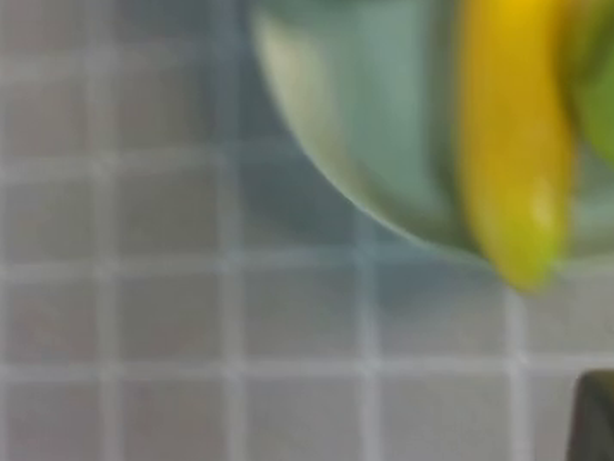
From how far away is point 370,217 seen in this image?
1.164 ft

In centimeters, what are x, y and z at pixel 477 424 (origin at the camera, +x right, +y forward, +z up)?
(5.6, 34.5, -6.4)

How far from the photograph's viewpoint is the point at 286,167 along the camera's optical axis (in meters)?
0.363

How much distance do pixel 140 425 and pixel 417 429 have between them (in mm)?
101

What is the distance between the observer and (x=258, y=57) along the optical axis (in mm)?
369

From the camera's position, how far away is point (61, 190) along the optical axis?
387 millimetres

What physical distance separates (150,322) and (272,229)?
0.057m

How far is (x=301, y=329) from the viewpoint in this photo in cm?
35.8

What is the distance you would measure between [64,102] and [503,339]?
18.2 centimetres

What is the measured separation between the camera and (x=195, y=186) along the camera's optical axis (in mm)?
370

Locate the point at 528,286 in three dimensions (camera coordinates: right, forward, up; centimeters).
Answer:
(6.6, 31.3, -1.7)

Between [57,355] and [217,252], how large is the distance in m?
0.075

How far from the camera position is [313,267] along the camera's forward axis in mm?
357

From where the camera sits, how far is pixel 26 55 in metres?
0.396

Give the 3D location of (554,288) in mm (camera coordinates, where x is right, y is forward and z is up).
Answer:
(79, 340, -19)

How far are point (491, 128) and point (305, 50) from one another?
8.1cm

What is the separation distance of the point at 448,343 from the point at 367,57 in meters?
0.099

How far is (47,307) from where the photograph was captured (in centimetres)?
38.6
